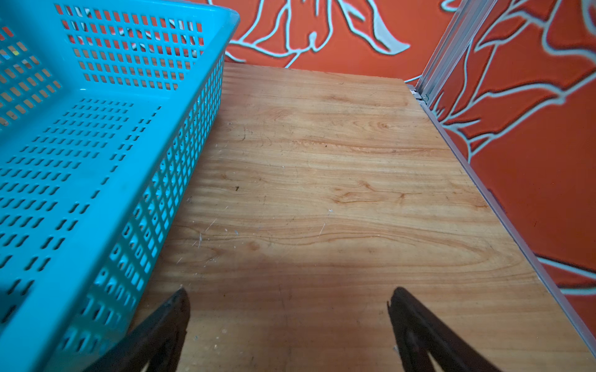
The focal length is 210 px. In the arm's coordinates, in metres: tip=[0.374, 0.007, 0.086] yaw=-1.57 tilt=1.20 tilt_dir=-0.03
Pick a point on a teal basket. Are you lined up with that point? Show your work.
Teal basket: at (110, 70)
Going straight down, the gripper lands at: (281, 328)
Offset right in the picture ≈ -0.234 m
Offset up in the picture ≈ 0.261 m
Picture right, in the arm's axes = (cos(yaw), sin(yaw)) = (cos(-1.57), sin(-1.57)) = (0.001, -1.000)
Picture up, in the arm's axes = (-sin(yaw), cos(yaw)) = (1.000, 0.001)
Move = offset right × picture right + offset up × picture up = -0.234 × (0.001, -1.000) + 0.261 × (1.000, 0.001) = (0.261, 0.234) m
Target = tip + move = (0.374, 0.007) + (0.261, 0.234) = (0.635, 0.241) m
Length of the move = √(0.261² + 0.234²) = 0.351 m
Lined up (within 0.02 m)? 0.351 ≥ 0.02, so no
